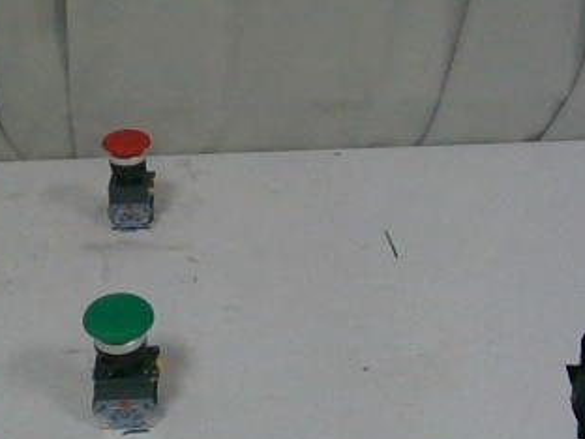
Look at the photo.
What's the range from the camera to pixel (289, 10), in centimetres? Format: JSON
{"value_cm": 62.6}
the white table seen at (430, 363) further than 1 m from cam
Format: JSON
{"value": false}
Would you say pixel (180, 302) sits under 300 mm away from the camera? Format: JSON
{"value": false}
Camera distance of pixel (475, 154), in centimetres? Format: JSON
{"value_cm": 73.8}
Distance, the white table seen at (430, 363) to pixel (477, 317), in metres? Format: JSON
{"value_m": 0.062}
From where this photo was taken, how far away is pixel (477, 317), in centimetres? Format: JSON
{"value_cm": 53.3}
